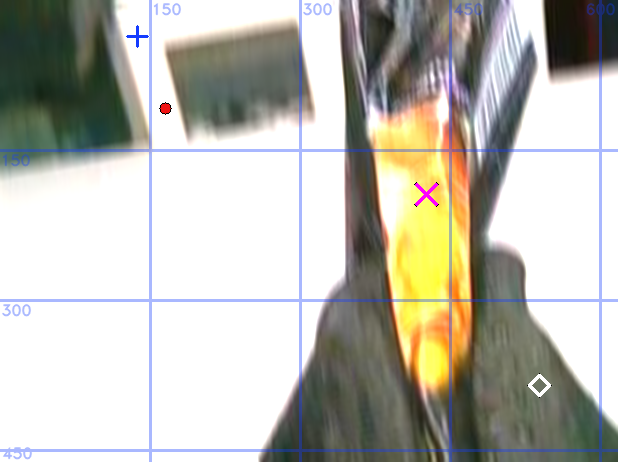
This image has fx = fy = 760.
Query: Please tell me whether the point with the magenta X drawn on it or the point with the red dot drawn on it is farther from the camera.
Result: the point with the red dot drawn on it
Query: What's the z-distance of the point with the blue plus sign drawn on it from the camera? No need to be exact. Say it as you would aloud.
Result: one hundred twenty-nine centimetres
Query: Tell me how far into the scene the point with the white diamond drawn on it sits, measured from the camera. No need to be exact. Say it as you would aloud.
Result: seven centimetres
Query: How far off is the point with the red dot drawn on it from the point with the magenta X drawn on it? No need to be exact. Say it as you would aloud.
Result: one hundred twenty-eight centimetres
